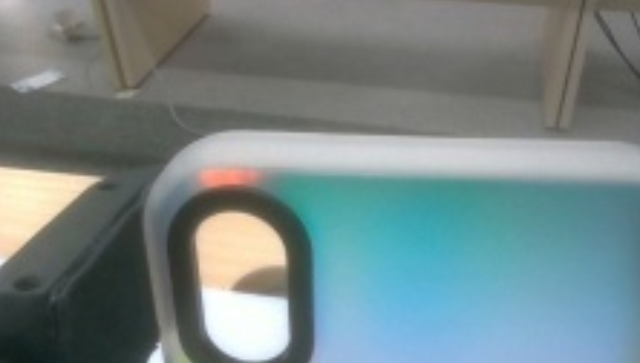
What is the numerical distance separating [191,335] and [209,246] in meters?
0.283

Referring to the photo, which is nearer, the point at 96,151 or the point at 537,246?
the point at 537,246

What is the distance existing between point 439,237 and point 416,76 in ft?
5.958

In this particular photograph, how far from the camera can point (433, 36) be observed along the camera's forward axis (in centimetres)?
206.5

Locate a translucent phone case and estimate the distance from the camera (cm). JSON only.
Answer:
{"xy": [430, 332], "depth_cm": 8.2}

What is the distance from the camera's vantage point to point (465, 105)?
1711mm

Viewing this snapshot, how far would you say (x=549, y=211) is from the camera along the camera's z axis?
0.242 ft

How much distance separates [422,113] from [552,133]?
34.1 centimetres

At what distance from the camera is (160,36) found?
189.3 cm

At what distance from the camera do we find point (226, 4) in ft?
7.548

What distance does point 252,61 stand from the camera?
1.942 meters

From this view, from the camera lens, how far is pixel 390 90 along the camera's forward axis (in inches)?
70.26

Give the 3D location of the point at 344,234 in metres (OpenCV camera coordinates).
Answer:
(0.003, 0.006, 0.077)

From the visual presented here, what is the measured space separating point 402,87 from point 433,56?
8.94 inches

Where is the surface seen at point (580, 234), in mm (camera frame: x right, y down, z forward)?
(32, 6, 75)

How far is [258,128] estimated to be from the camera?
5.416ft

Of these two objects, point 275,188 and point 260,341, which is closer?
point 275,188

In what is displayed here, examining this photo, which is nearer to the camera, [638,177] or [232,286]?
[638,177]
